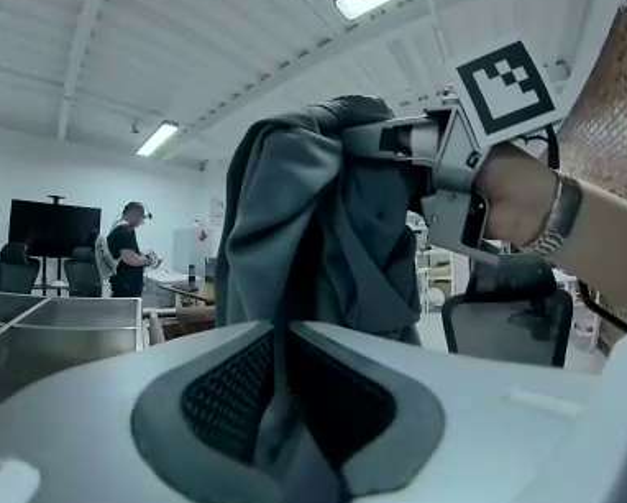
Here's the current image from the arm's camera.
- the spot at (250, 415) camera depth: 9 centimeters
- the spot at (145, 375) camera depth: 6 centimeters
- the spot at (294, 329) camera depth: 10 centimeters
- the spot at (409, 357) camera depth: 8 centimeters
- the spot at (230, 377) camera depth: 8 centimeters
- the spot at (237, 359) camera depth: 8 centimeters
